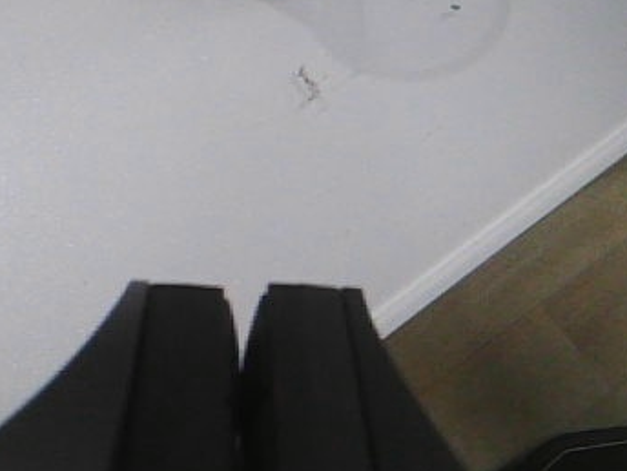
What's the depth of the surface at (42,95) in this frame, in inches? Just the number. 14.5
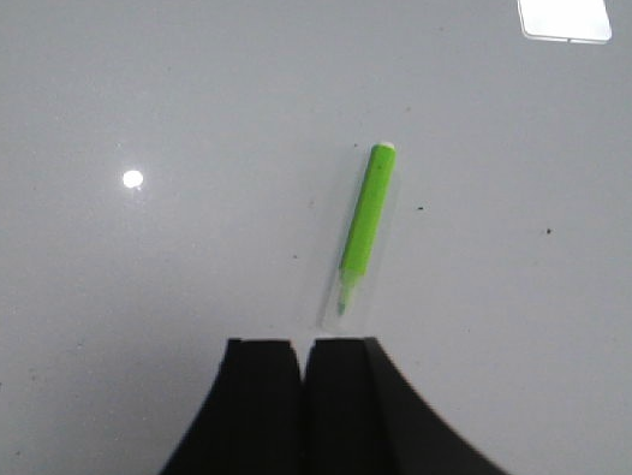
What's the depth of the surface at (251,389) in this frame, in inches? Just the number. 3.9
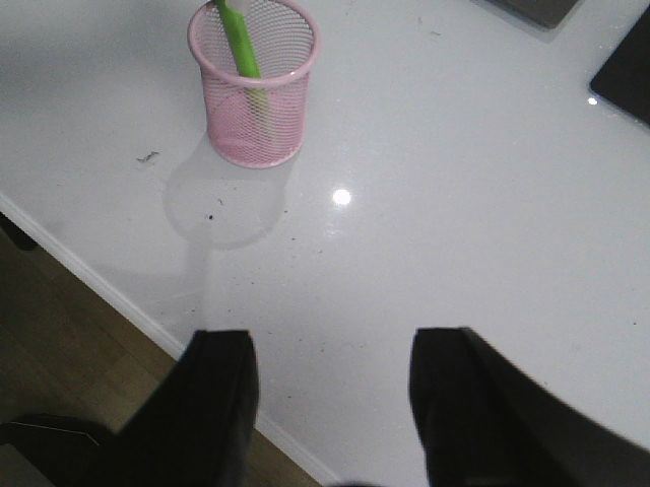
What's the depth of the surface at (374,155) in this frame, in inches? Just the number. 17.0
